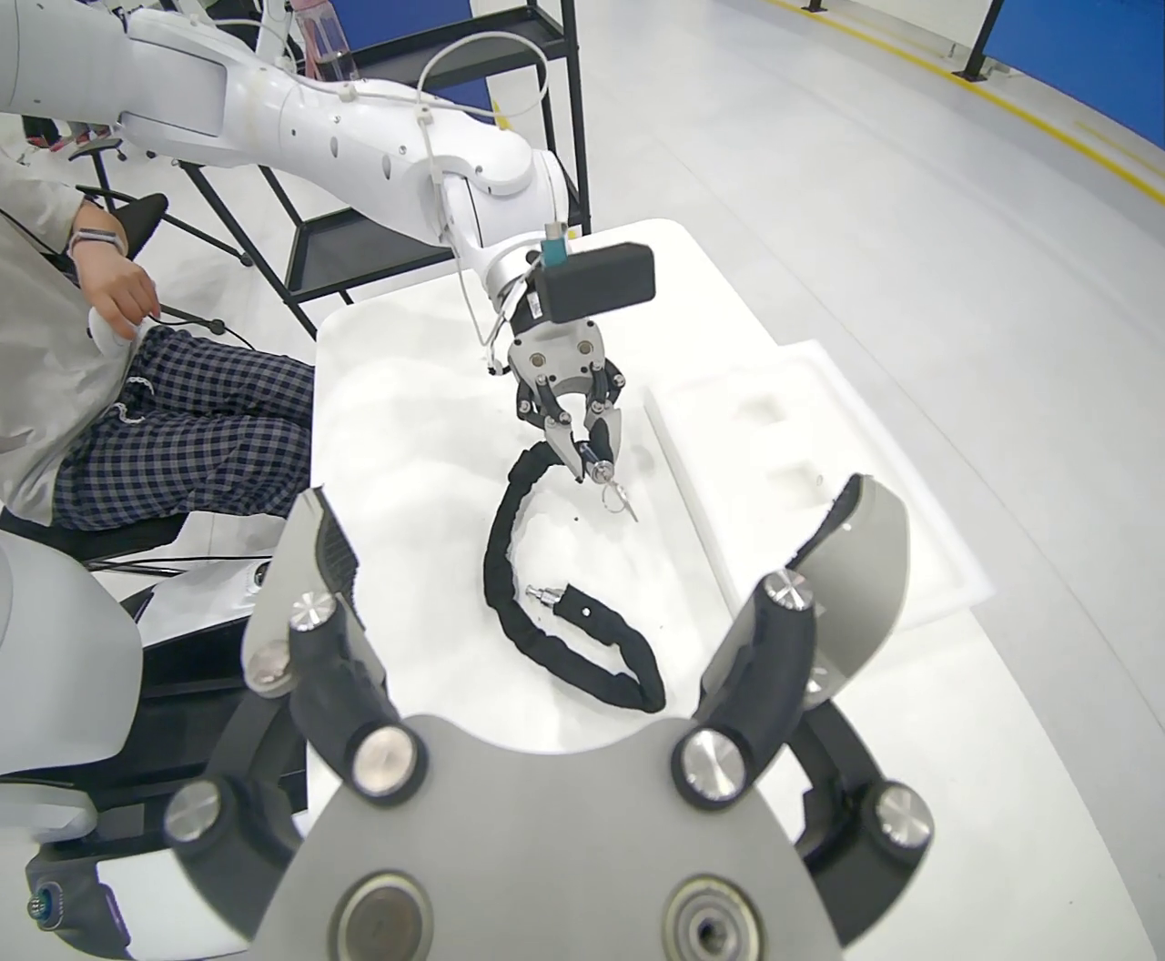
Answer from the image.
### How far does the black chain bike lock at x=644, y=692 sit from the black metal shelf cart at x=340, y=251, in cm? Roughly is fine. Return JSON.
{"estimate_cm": 127}

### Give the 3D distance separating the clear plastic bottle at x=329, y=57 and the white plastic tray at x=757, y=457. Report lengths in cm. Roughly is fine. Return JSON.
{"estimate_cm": 105}

